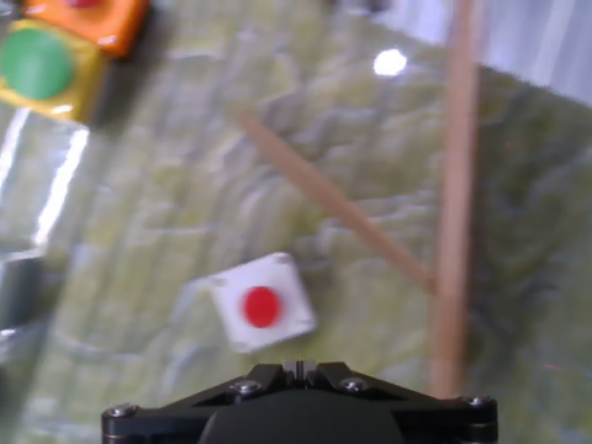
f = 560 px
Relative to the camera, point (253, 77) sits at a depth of 0.554 meters.
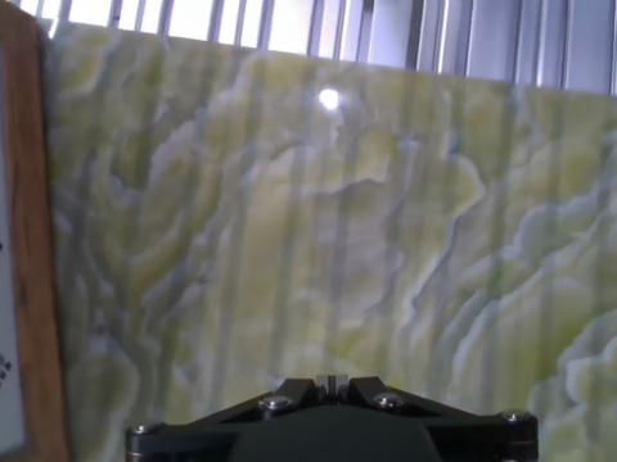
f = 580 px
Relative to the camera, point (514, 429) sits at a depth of 0.118 meters.
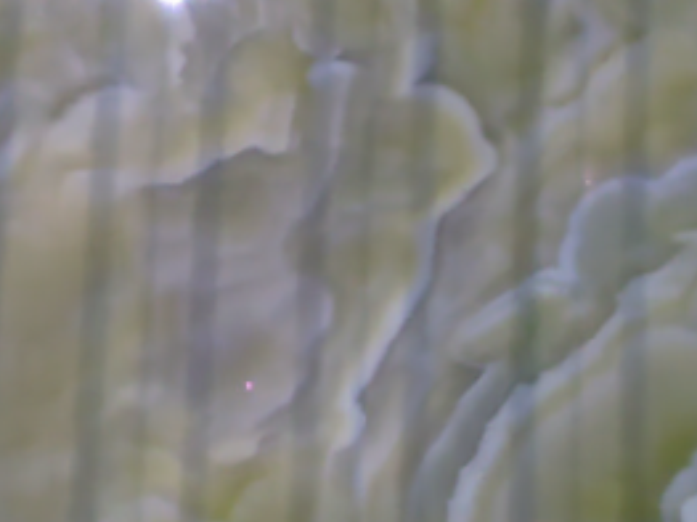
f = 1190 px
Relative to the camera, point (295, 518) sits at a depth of 0.435 meters.
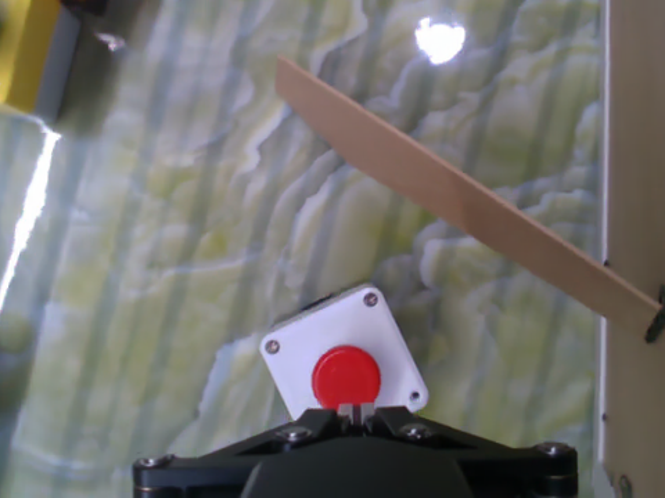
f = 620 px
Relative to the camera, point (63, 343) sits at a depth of 0.399 meters.
